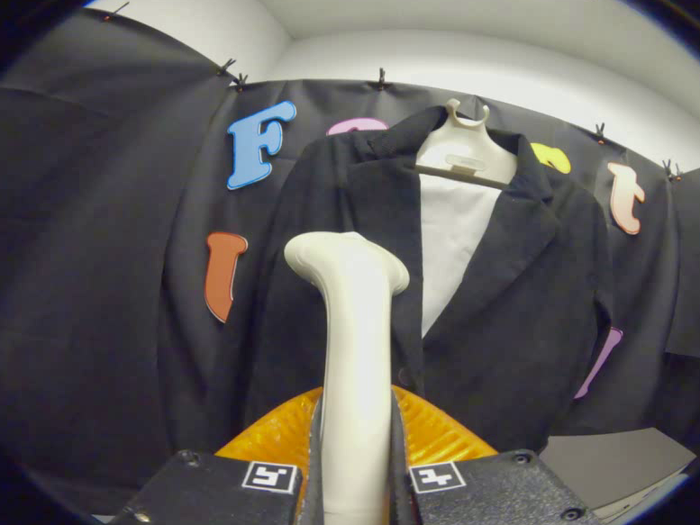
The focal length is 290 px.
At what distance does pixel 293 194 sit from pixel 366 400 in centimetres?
27.4

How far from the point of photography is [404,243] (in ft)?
0.872

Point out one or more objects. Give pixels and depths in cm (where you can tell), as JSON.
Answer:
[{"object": "jacket", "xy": [506, 304], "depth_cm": 24.9}, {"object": "steamer", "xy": [353, 367], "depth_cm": 11.5}, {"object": "white shirt", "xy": [452, 232], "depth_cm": 27.2}, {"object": "orange ribbed mat", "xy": [439, 430], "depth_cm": 8.7}, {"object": "cream hanger", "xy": [466, 151]}]

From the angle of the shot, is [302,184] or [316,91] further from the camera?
[316,91]

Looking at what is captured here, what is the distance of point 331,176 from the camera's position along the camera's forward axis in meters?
0.305

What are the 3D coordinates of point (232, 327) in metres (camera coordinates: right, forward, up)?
(-0.134, 0.305, -0.083)

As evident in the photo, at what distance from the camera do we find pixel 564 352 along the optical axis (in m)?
0.229

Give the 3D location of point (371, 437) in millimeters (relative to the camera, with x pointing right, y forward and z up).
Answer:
(7, 89, -75)

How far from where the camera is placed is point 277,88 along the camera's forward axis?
3.016 ft

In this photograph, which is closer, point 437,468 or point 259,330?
point 437,468

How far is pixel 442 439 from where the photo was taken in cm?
8.1

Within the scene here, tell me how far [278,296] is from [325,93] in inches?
38.02

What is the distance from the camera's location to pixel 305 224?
29.4 centimetres

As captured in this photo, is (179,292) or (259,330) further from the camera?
(179,292)

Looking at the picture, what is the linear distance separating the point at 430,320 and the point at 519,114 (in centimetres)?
93.1

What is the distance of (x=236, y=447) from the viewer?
0.245ft

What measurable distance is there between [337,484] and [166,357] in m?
0.992

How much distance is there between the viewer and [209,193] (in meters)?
0.851
